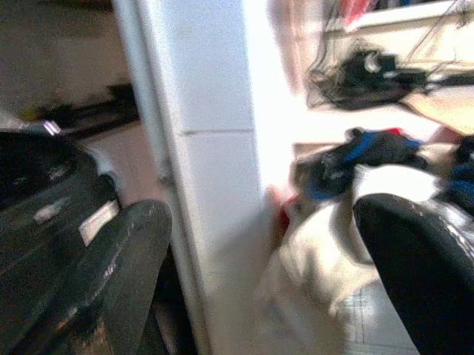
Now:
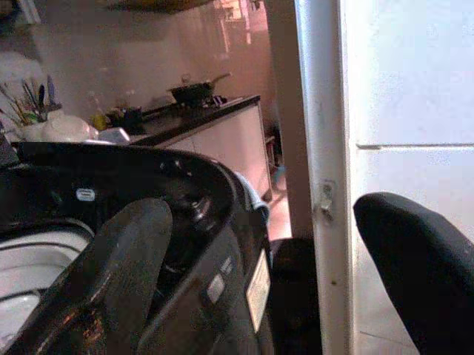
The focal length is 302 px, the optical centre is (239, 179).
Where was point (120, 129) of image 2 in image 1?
[46, 122]
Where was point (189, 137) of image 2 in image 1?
[120, 131]
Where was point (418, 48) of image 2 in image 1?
[203, 66]
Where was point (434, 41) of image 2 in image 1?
[211, 63]
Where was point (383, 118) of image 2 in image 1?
[192, 112]
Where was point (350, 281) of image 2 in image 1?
[193, 233]
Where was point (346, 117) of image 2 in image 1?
[171, 111]
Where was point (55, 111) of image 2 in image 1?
out of view
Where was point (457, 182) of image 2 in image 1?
[240, 155]
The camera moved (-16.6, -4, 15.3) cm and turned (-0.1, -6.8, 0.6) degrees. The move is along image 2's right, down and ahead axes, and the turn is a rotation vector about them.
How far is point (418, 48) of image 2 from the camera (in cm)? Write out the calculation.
Same point in image 1: (203, 66)
Lens distortion: small
Without the rotation = (203, 66) rotated by (0.1, 6.8, -0.6) degrees = (238, 66)
Shift in x = 238 − 418 = -180 px
Pixels from centre = 238 − 239 = -1 px
Depth = (focal length × move right − pixels from centre × move ahead) / shift = (302 × (-16.6) − (-1) × 15.3) / (-180) = (-5013.2 − (-15.3)) / (-180) = -4997.9 / (-180) = 27.8 cm
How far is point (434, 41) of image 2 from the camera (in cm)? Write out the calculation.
Same point in image 1: (211, 63)
Lens distortion: small
Without the rotation = (211, 63) rotated by (0.1, 6.8, -0.6) degrees = (246, 63)
Shift in x = 246 − 434 = -188 px
Pixels from centre = 246 − 239 = 7 px
Depth = (focal length × move right − pixels from centre × move ahead) / shift = (302 × (-16.6) − 7 × 15.3) / (-188) = (-5013.2 − 107.1) / (-188) = -5120.3 / (-188) = 27.2 cm
